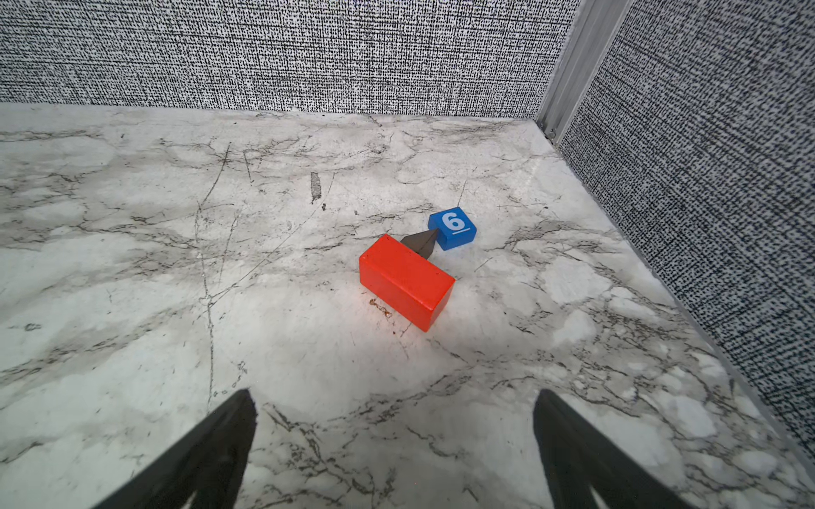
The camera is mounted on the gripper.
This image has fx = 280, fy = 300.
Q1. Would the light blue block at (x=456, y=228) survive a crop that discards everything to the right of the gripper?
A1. no

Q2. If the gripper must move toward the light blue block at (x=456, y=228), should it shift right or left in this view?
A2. right

